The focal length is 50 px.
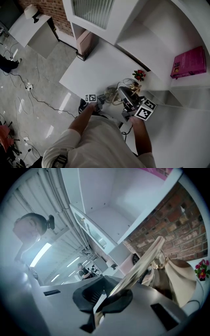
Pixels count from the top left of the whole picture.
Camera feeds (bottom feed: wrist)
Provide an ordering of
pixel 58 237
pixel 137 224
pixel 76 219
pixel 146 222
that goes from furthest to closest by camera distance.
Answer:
pixel 58 237, pixel 76 219, pixel 146 222, pixel 137 224

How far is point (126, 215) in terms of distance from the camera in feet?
1.052

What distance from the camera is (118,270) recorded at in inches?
55.00

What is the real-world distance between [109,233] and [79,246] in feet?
10.965

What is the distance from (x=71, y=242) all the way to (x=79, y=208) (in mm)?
2492

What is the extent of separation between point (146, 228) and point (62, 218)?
6.551 feet

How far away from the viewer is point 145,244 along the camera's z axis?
1.402ft

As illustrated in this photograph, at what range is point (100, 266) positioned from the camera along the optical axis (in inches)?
104.39

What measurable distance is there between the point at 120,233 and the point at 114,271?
1.441 m

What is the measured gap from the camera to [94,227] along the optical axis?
12.60 inches

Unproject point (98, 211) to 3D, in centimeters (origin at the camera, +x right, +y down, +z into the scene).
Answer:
(-3.8, -31.3, 32.9)

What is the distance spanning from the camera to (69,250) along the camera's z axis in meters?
2.699

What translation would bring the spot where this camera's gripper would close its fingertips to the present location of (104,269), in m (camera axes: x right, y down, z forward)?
(0.030, 0.957, 2.510)

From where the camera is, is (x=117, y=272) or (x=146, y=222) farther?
(x=117, y=272)

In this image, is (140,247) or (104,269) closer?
(140,247)

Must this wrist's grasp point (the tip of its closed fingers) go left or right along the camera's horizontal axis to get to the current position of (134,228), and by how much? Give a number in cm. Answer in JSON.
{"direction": "right", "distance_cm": 10.3}

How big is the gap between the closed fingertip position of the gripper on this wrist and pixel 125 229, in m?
0.330

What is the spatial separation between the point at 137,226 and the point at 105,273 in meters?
2.117

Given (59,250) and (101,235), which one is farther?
(59,250)

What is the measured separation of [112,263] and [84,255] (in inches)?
114.42

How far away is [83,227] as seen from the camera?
1.860ft

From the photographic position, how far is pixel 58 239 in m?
1.335

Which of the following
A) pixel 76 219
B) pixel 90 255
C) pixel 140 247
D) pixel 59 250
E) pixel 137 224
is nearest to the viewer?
pixel 137 224

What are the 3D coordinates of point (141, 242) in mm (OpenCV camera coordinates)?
(399, -97, 450)

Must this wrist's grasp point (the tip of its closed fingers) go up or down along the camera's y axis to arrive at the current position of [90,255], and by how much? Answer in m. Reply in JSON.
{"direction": "down", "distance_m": 0.267}

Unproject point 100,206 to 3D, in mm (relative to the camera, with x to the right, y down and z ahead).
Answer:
(-24, -371, 330)

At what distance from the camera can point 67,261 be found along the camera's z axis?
3.015 m
